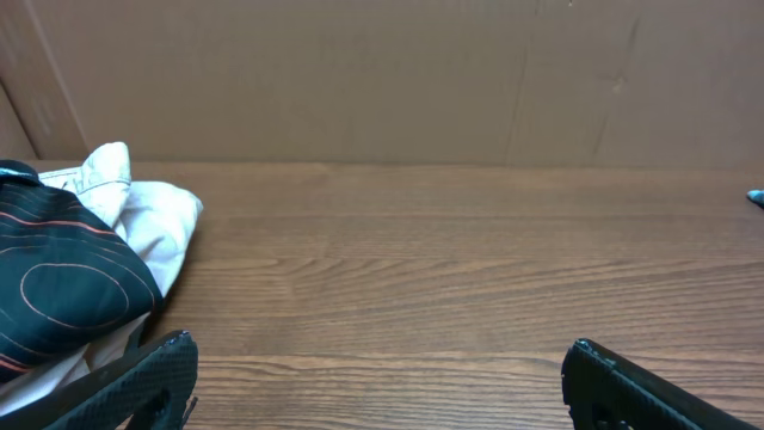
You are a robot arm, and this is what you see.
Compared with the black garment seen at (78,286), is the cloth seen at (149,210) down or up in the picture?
Up.
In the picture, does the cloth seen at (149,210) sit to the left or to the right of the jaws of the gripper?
Left.
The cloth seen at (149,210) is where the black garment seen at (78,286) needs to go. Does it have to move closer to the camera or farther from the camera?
Farther.
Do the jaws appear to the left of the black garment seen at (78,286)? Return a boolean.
False
